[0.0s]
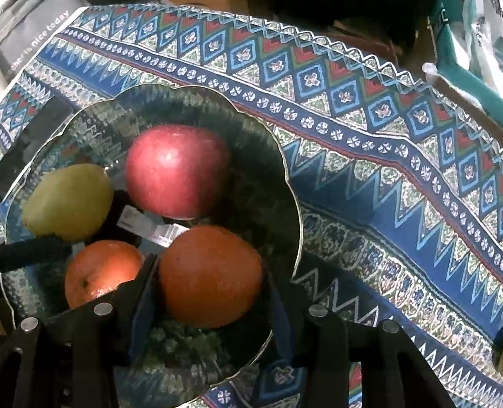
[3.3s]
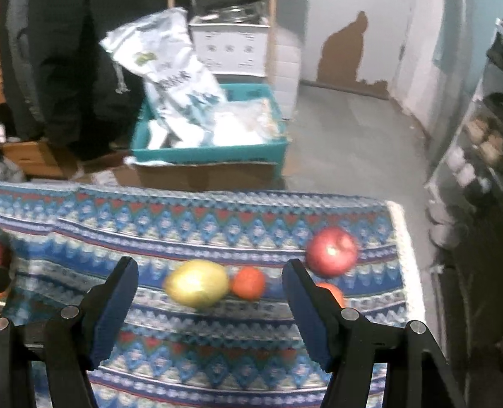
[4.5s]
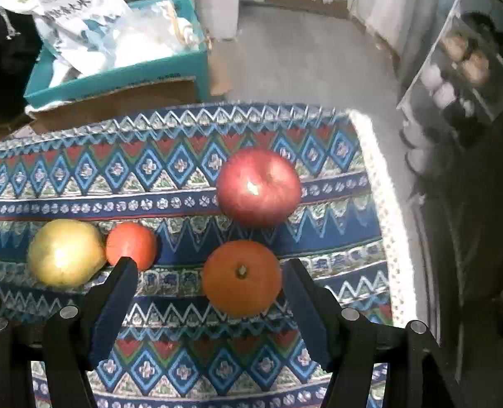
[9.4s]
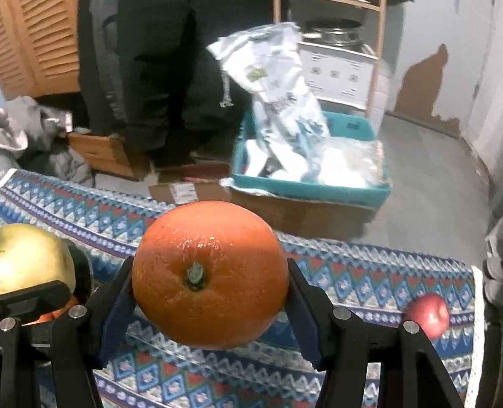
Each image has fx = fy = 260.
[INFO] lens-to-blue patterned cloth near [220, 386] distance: 26cm.
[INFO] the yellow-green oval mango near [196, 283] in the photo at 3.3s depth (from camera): 29cm.
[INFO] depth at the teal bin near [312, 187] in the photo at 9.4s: 51cm.
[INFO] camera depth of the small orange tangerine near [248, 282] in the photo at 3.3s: 31cm.
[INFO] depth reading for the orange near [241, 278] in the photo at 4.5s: 18cm.
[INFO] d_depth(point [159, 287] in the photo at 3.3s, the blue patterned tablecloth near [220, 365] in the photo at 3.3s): 6cm.
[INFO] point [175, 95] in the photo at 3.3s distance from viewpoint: 52cm.
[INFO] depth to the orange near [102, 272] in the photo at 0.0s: 13cm.
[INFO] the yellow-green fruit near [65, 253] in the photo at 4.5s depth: 17cm.
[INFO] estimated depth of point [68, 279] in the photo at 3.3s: 29cm.
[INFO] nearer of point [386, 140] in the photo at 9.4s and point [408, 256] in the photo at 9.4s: Point [408, 256] in the photo at 9.4s.
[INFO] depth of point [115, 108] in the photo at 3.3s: 60cm.
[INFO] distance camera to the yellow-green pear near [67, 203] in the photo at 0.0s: 15cm.
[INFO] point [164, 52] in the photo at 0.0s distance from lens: 25cm.
